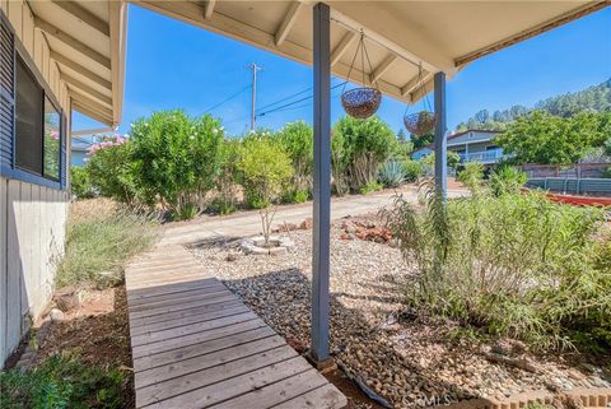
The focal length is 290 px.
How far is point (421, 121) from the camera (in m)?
3.129
